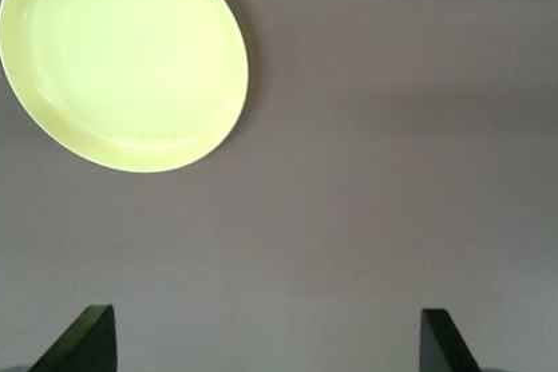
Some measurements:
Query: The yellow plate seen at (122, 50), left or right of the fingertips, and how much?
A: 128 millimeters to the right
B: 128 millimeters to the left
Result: B
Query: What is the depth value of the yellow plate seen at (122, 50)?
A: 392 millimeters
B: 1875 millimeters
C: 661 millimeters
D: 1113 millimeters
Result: A
